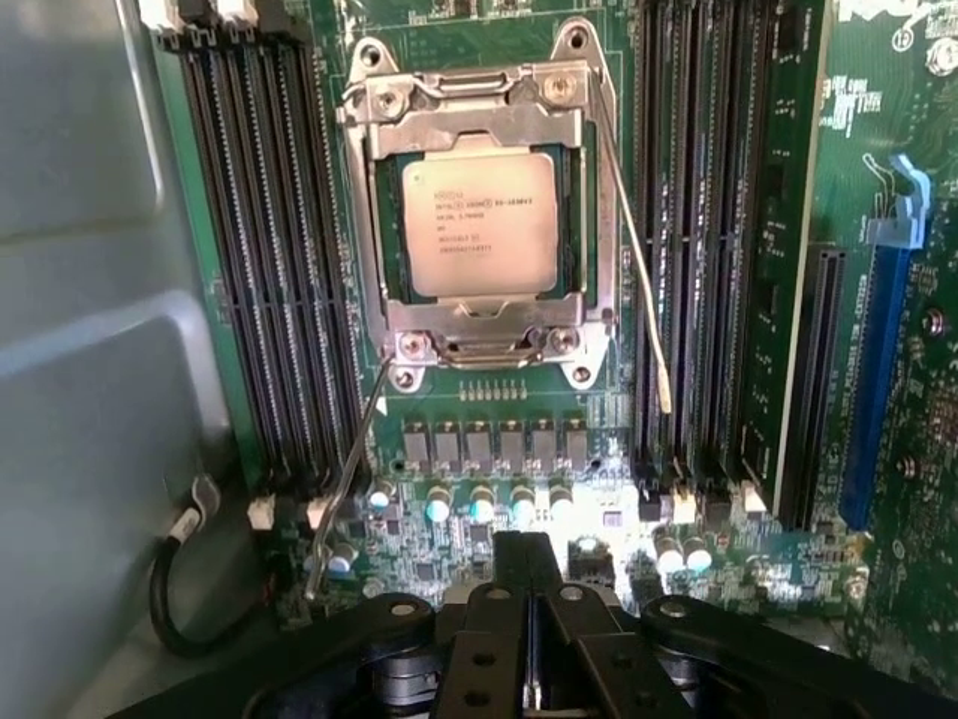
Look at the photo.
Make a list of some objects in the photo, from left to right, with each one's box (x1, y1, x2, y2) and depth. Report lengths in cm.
green motherboard: [142, 0, 958, 695], 17.3 cm
black cable: [148, 536, 262, 659], 17.0 cm
black PCIe slot: [181, 52, 281, 466], 17.1 cm
black PCIe slot: [210, 48, 308, 475], 16.2 cm
black PCIe slot: [289, 49, 362, 464], 19.0 cm
cylindrical capacitor: [326, 542, 358, 575], 21.1 cm
metal CPU socket bracket: [337, 18, 620, 392], 15.9 cm
cylindrical capacitor: [368, 481, 394, 511], 19.8 cm
cylindrical capacitor: [425, 485, 452, 523], 19.7 cm
cylindrical capacitor: [470, 485, 495, 524], 19.5 cm
cylindrical capacitor: [510, 485, 536, 527], 19.5 cm
cylindrical capacitor: [549, 485, 573, 523], 19.4 cm
cylindrical capacitor: [654, 535, 684, 574], 19.6 cm
cylindrical capacitor: [683, 536, 713, 572], 19.5 cm
black PCIe slot: [720, 0, 774, 464], 16.8 cm
black RAM slot: [777, 249, 846, 530], 16.2 cm
blue PCIe slot: [840, 156, 931, 530], 15.6 cm

